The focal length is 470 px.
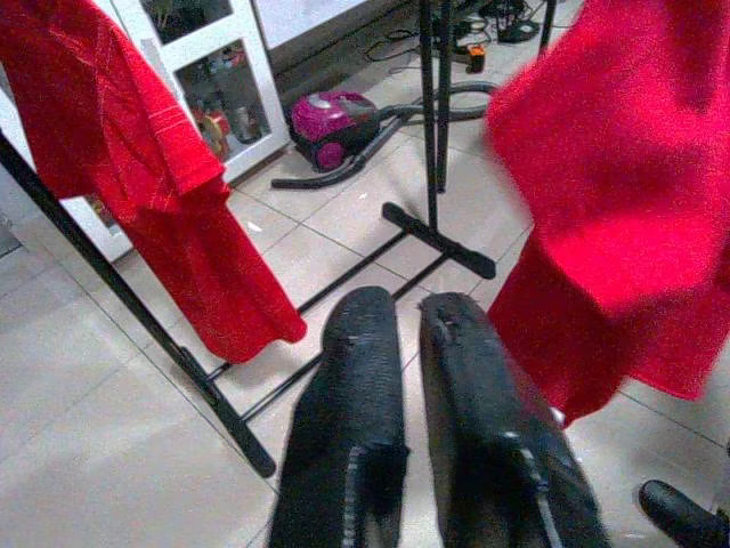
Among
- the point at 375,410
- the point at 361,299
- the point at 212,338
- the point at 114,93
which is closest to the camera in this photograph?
the point at 375,410

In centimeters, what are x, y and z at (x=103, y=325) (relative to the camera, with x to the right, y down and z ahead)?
(-63.5, 12.9, 111.7)

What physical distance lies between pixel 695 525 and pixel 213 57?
1380mm

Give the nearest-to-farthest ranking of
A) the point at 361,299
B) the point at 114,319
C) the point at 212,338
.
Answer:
1. the point at 361,299
2. the point at 212,338
3. the point at 114,319

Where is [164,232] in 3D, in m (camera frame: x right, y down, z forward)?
(-0.262, -0.051, 0.602)

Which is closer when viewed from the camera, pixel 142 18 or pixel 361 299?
pixel 361 299

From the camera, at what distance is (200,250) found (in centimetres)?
65.6

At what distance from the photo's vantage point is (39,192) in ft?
1.682

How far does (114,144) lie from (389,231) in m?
0.753

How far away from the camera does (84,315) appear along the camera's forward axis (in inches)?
45.21

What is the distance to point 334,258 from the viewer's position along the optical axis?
1159 mm

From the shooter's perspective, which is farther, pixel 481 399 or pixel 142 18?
pixel 142 18

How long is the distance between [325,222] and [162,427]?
0.629 metres

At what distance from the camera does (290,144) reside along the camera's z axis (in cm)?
150.3

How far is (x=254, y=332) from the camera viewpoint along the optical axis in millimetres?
829

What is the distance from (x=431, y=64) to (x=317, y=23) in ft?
2.230

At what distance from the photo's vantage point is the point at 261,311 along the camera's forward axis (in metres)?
0.790

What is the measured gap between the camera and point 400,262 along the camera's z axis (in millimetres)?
1112

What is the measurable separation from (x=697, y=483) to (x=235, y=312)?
79.5 centimetres

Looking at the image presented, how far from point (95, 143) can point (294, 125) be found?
2.896 ft

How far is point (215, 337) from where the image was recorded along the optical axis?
2.655ft

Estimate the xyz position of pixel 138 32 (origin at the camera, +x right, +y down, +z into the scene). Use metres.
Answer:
(-0.507, -0.529, 1.029)

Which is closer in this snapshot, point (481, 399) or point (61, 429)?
point (481, 399)
